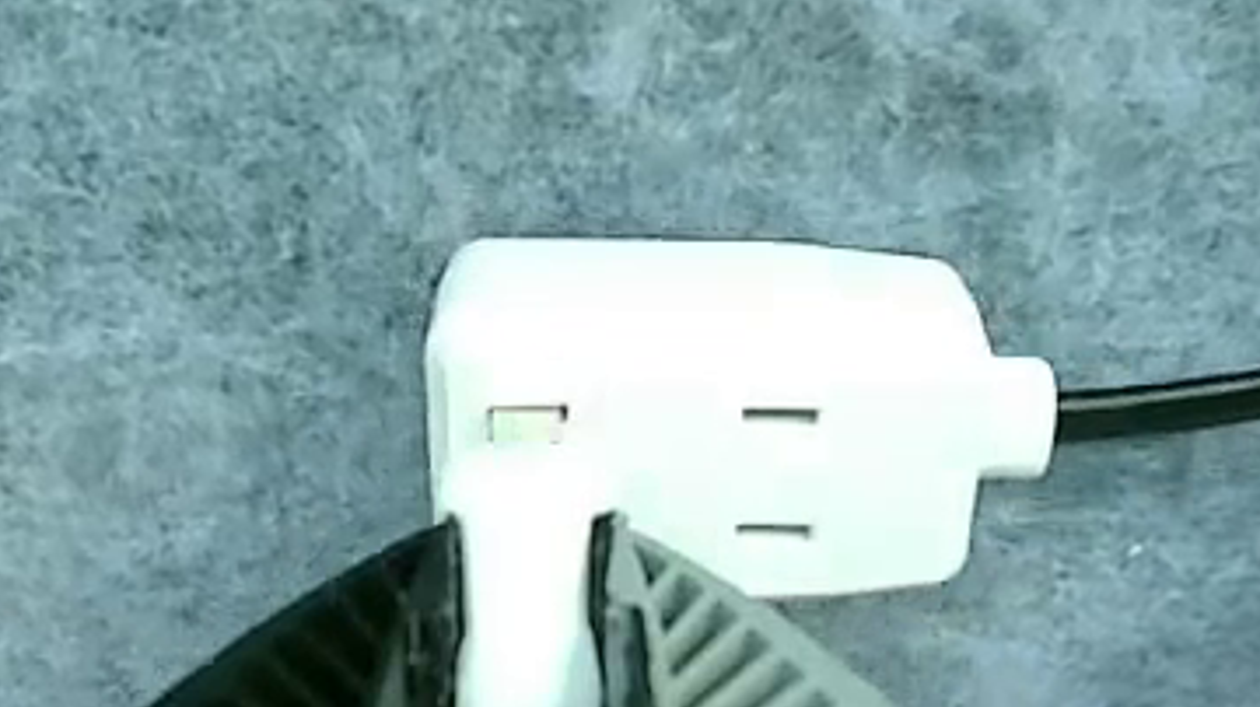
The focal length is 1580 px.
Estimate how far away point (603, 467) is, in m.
0.143
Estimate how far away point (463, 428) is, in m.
0.142
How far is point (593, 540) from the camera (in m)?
0.136
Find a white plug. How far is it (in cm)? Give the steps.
Pixel: (796, 411)
Opposite edges: (430, 414), (1053, 424)
Size in pixels = √((1053 − 430)² + (424 − 414)²) = 623 px
Real size ≈ 5.7 cm
Distance from the camera = focal length × real size / size in pixels = 1580 × 5.7 / 623 = 14.5 cm
